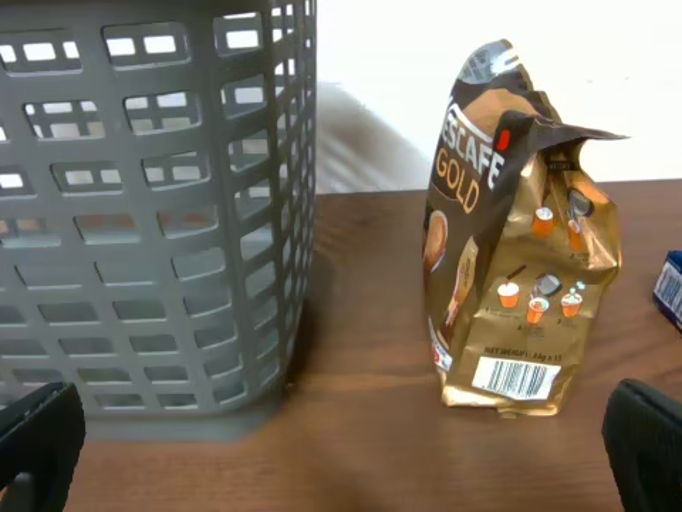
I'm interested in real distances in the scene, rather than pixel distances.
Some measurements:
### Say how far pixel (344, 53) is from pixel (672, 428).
Around 555 mm.

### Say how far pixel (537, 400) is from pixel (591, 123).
Around 431 mm.

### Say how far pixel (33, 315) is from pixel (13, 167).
Around 73 mm.

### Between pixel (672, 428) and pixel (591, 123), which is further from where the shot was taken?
Farther: pixel (591, 123)

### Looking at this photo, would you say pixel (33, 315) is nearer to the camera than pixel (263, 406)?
Yep

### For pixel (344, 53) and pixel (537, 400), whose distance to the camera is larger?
Farther: pixel (344, 53)

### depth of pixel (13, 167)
Around 186 mm.

